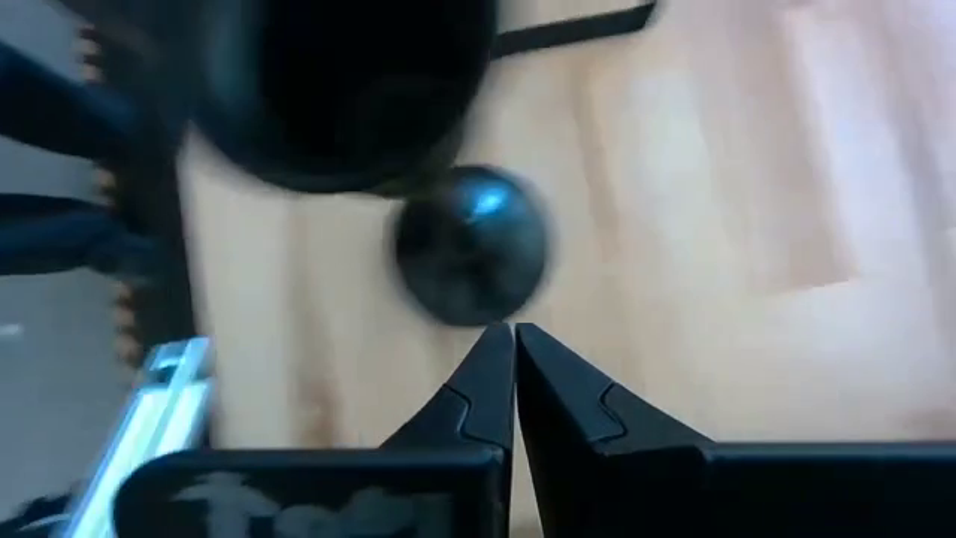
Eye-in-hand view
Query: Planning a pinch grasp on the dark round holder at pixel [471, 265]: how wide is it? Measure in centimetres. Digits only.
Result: 7
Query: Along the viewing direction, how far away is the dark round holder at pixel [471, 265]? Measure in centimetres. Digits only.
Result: 19
